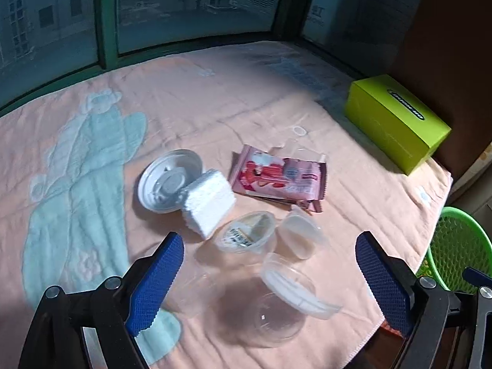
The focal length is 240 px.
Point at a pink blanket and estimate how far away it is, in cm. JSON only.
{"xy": [211, 101], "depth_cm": 44.3}
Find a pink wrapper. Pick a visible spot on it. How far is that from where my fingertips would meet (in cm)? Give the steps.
Where the fingertips would meet: at (267, 232), depth ≈ 13.1 cm
Pink wrapper: at (263, 175), depth ≈ 33.1 cm
Forward = object depth - fingertip depth = 33.1 - 13.1 = 20.0 cm
Right of the fingertips ≈ -0.6 cm
Down from the fingertips ≈ -2.8 cm
Distance = √(forward² + right² + down²) = √(20.0² + (-0.6)² + (-2.8)²) = 20.2 cm
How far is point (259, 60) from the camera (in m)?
0.620
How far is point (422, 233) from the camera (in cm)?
32.5
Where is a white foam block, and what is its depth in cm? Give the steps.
Location: (207, 199)
Edge pixels: (191, 182), (220, 220)
Size in pixels = √((220 - 191)² + (220 - 182)²) = 48 px
Physical size ≈ 5.2 cm
Depth = focal length · physical size / size in pixels = 240 · 5.2 / 48 = 26.0 cm
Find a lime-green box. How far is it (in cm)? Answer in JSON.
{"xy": [396, 120], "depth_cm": 39.2}
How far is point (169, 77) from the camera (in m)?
0.478
